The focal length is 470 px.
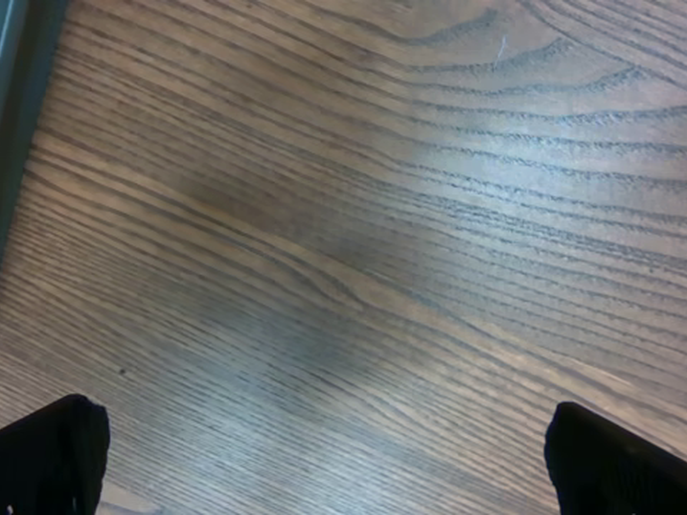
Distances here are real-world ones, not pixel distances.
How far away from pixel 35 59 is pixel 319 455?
8.82 inches

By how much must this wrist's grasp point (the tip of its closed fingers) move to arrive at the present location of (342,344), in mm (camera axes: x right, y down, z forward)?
(5, 7, 125)

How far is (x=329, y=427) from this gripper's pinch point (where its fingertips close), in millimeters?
142

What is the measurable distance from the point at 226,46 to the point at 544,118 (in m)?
0.138

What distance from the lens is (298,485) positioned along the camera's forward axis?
235 mm

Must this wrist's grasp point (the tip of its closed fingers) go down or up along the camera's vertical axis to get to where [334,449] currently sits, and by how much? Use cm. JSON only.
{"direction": "down", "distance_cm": 6.2}

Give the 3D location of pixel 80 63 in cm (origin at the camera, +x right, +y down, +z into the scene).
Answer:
(-11.8, -8.7, 20.2)

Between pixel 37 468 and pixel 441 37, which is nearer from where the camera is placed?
pixel 37 468

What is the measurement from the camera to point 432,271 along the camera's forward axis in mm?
211

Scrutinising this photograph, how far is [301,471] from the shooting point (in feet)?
0.766

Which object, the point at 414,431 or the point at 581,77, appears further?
the point at 414,431

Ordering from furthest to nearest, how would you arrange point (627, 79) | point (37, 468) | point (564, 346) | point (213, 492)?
1. point (213, 492)
2. point (564, 346)
3. point (627, 79)
4. point (37, 468)

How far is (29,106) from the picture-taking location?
0.655ft

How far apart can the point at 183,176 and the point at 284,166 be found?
47 mm

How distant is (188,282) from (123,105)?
0.086 meters

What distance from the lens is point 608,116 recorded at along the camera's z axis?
0.196 m

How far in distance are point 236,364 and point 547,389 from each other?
14.7cm

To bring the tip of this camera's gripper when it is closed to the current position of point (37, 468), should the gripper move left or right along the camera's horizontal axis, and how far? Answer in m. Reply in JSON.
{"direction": "left", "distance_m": 0.046}

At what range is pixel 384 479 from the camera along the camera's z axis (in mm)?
232

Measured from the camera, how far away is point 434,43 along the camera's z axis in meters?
0.194

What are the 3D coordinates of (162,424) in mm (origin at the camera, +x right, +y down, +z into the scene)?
(-93, 85, 233)

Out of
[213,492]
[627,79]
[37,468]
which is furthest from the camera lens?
[213,492]

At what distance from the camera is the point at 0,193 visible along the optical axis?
202 millimetres

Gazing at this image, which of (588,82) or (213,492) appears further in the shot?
(213,492)

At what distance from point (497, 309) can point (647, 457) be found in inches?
5.64

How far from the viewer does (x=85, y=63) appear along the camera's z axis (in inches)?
7.94

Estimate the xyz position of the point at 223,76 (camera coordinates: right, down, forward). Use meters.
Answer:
(-0.052, -0.079, 0.200)
